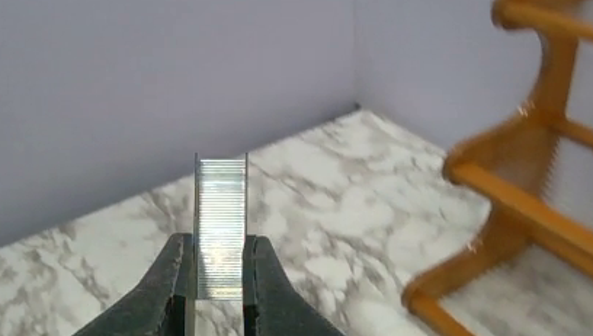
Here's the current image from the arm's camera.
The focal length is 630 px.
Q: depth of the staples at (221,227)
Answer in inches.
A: 5.6 in.
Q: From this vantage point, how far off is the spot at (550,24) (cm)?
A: 48.8 cm.
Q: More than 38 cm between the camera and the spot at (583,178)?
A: Yes.
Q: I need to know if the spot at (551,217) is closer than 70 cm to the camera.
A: Yes.
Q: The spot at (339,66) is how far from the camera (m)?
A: 0.983 m.
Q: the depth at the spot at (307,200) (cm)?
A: 79.8 cm.
